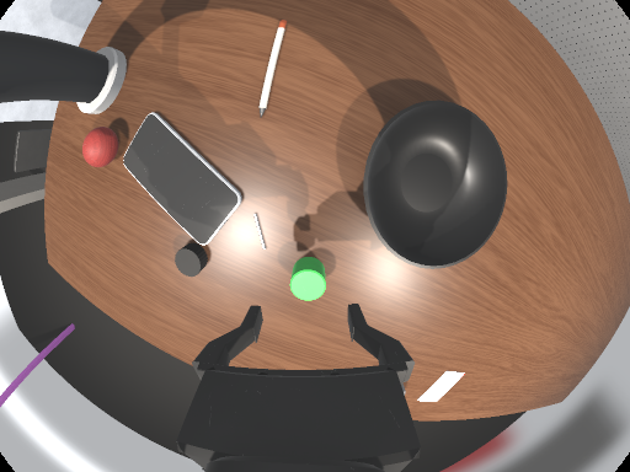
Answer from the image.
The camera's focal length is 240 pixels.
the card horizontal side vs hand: right
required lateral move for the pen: left
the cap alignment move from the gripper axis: left 12.1 centimeters, up 1.1 centimeters
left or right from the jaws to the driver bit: left
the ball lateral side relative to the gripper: left
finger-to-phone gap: 17.4 centimeters
